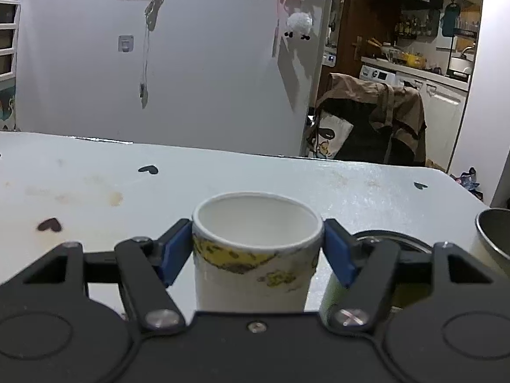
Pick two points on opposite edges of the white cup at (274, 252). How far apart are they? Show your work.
Real size ≈ 5.1 cm
Edge pixels: (194, 252), (319, 252)
Apparent size = 319 - 194 = 125 px
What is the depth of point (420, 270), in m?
0.081
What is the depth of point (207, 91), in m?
1.082
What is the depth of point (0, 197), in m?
0.281
